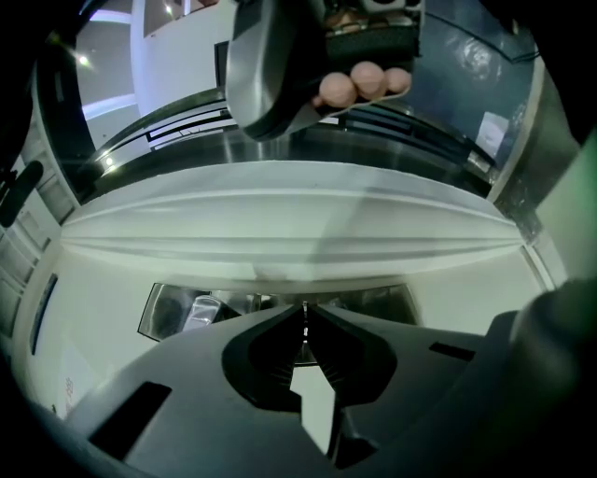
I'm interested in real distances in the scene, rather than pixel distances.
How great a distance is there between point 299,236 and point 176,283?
0.502ft

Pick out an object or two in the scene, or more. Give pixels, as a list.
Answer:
- lock plate (169, 309)

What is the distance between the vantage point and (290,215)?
0.512 feet

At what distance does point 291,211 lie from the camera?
0.16 m

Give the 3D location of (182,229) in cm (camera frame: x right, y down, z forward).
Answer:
(-14.6, -0.9, 14.4)

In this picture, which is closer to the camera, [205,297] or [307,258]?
[205,297]

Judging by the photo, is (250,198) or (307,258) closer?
(307,258)

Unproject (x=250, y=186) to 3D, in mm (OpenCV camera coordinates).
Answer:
(-66, -66, 174)

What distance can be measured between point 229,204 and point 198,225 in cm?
4.6

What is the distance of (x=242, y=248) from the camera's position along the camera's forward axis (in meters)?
0.13

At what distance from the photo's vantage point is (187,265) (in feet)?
0.42

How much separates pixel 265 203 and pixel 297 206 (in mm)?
39

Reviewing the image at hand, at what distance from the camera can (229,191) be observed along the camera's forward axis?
0.554 feet

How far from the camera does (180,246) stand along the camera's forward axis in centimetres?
13.3

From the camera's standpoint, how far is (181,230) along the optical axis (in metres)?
0.14

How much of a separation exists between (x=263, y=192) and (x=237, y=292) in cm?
12.1

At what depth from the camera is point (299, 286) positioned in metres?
0.14
